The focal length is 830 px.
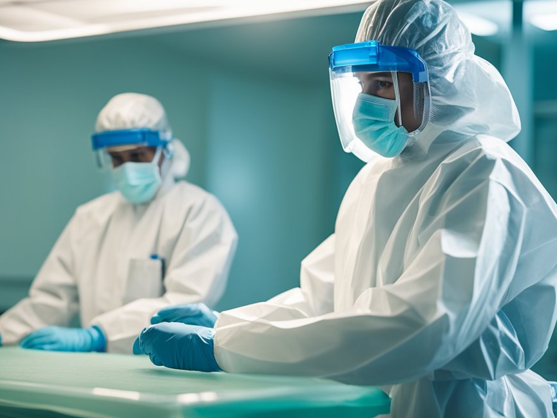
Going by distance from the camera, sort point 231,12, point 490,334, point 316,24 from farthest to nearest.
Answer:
point 316,24 → point 231,12 → point 490,334

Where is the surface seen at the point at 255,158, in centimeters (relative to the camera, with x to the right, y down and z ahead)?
(-10, -22, 366)

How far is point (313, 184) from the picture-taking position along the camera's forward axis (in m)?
3.50

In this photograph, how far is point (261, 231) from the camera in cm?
362

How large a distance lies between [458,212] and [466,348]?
286mm

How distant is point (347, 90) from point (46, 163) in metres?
2.26

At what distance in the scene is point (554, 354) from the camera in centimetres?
285

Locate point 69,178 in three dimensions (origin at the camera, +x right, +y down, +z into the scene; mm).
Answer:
(-981, -145, 3916)

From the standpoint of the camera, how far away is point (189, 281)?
2.92 metres

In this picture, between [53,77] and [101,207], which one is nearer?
[101,207]

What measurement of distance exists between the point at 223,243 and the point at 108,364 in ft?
3.17

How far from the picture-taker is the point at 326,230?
341cm

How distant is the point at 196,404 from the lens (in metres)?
1.37

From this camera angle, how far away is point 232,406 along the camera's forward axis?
1.41 m

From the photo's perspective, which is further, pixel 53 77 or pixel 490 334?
pixel 53 77

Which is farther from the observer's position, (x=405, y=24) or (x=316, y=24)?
(x=316, y=24)

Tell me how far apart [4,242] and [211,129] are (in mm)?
1079

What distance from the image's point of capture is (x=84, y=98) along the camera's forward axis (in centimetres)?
393

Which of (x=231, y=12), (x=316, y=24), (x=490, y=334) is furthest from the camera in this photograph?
(x=316, y=24)

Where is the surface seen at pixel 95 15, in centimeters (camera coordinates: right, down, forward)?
(-63, -67, 288)

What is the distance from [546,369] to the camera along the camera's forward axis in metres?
2.88

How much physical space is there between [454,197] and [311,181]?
70.7 inches

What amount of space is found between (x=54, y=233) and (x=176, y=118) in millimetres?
788
